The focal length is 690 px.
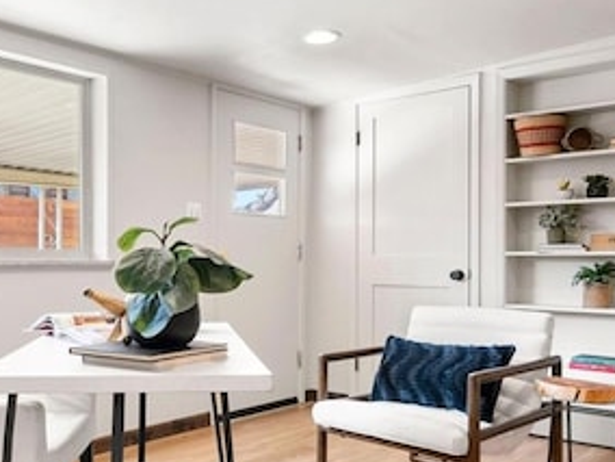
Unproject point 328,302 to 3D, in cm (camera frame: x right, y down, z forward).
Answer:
(13, 54, 520)

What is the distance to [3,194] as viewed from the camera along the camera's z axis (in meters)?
3.46

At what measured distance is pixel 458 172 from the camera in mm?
4598

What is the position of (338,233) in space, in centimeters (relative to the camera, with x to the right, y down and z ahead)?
(21, 2, 517)

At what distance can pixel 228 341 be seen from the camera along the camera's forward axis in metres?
1.78

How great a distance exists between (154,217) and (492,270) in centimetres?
211

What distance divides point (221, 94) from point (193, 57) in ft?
1.95

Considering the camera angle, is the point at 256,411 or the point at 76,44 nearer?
the point at 76,44

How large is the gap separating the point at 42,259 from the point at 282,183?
6.68 feet

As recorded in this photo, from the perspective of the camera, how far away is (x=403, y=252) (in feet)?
15.8

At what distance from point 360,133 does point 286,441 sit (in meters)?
2.28

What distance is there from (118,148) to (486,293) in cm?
242

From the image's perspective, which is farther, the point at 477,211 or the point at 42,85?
the point at 477,211

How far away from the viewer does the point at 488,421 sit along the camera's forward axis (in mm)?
2758

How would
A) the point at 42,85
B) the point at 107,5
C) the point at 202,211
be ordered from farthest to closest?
the point at 202,211 → the point at 42,85 → the point at 107,5

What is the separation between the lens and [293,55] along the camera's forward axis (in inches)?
160

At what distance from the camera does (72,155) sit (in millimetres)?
3845

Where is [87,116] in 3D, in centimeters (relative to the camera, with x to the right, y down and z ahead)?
(-128, -66, 389)

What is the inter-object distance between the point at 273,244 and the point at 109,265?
1.46 meters

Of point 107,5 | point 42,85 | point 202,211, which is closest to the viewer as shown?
point 107,5

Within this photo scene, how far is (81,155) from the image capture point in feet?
12.6

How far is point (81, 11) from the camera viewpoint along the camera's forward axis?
10.6ft
